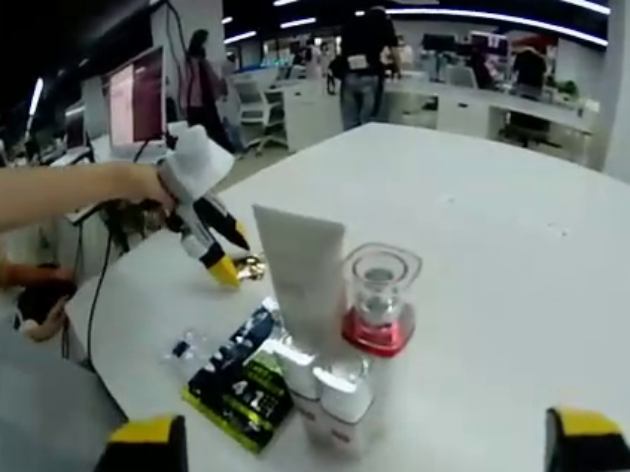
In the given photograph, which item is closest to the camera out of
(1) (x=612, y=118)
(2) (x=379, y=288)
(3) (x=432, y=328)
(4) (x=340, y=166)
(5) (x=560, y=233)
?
(2) (x=379, y=288)

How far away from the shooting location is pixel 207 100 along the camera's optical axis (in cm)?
314.3

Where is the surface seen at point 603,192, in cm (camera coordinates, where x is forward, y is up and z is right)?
(56.1, 15.0, 74.3)

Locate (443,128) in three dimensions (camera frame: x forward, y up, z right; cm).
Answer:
(214.8, 84.3, 93.1)

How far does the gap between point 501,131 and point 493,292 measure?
102.59 inches

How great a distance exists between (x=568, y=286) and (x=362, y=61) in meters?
2.276

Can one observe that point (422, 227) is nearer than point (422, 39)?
Yes

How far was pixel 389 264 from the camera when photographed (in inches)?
6.11

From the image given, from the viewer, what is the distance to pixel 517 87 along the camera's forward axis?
2.674m

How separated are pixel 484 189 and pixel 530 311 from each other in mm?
356

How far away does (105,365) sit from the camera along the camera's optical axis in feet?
1.034

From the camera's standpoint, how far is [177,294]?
1.370ft

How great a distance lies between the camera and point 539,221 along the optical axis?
1.523 feet

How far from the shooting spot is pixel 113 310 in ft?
1.331

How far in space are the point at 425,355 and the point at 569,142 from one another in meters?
2.860

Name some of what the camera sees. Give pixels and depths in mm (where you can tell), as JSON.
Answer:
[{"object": "green pouch", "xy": [245, 372], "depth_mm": 288}, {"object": "tube", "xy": [303, 274], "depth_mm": 174}, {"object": "clear bottle", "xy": [380, 297]}]

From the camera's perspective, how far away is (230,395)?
0.877 feet

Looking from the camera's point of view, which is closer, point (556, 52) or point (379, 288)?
point (379, 288)
